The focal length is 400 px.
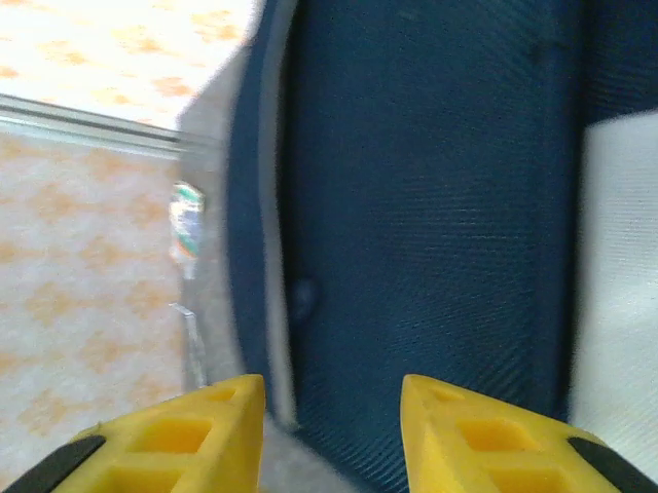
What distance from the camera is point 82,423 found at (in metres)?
0.55

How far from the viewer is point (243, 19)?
1.393ft

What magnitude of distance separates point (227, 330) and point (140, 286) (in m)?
0.25

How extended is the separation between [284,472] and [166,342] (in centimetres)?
35.4

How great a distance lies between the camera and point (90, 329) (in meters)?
0.57

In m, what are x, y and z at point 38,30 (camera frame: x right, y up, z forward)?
(-0.312, 0.225, 0.422)

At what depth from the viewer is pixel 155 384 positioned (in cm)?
61.5

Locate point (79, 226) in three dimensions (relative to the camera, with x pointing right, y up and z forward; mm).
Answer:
(-373, 25, 586)

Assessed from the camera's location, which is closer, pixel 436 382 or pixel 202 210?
pixel 436 382

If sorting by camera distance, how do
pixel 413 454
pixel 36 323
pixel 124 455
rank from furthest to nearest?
pixel 36 323, pixel 413 454, pixel 124 455

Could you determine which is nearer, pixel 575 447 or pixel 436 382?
pixel 575 447

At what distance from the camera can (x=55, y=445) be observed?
1.726 ft

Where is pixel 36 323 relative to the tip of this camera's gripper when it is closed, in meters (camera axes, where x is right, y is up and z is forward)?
(-0.400, -0.072, 0.442)

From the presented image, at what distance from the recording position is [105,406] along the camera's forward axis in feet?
1.87

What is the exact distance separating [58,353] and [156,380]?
0.14 m

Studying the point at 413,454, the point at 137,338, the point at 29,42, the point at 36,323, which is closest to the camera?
the point at 413,454

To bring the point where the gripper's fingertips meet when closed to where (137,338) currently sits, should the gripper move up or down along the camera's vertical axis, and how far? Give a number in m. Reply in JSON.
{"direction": "down", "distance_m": 0.111}

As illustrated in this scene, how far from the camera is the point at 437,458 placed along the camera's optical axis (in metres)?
0.07

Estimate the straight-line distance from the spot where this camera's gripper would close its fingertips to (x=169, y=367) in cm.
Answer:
61.9

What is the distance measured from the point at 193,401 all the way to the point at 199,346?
48.4 centimetres

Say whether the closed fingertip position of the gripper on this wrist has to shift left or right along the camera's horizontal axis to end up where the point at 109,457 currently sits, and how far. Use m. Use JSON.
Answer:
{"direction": "left", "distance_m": 0.033}

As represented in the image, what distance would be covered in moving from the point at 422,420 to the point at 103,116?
67.7 centimetres

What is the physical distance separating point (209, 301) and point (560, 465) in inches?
19.18

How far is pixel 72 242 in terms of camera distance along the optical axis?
577 millimetres

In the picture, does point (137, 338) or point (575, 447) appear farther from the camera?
point (137, 338)

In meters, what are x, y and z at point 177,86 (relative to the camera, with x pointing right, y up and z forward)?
(-0.212, 0.213, 0.543)

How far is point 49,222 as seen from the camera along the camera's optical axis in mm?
564
